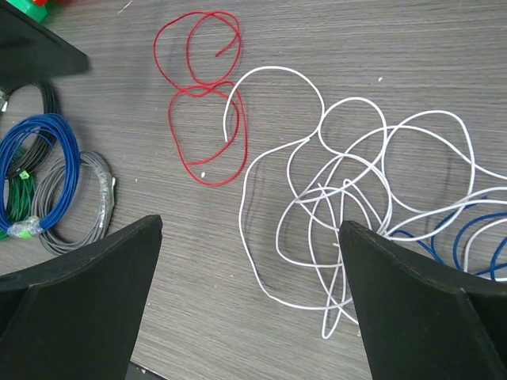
1. how far to the grey coil at <46, 191> from the fingertips
In cm, please. A rough figure will do.
32 cm
